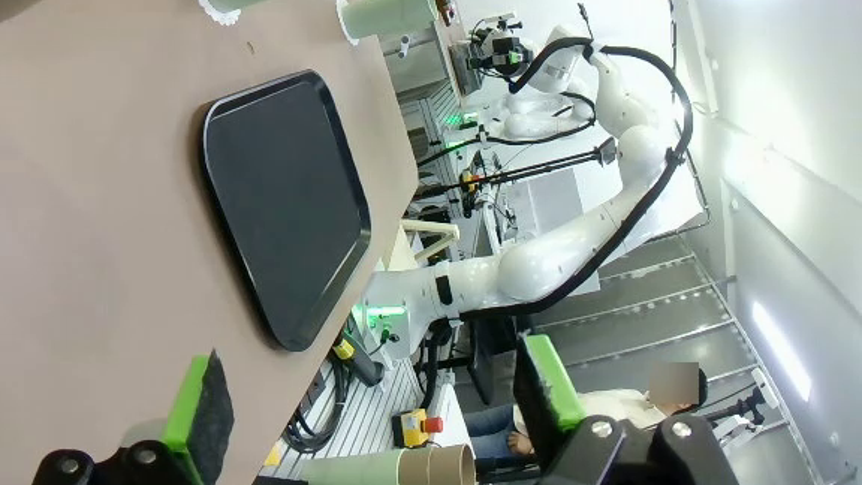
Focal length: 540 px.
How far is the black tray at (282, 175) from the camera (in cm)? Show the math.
Actual span: about 26.6 cm
Edges: (252, 88), (328, 315)
Apparent span = sqrt((328 - 252)^2 + (315 - 88)^2) = 239 px
Distance = focal length * actual span / apparent span = 540 * 26.6 / 239 = 60.1 cm
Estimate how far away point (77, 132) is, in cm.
33.2
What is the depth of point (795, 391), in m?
2.60
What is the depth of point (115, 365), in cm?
31.3
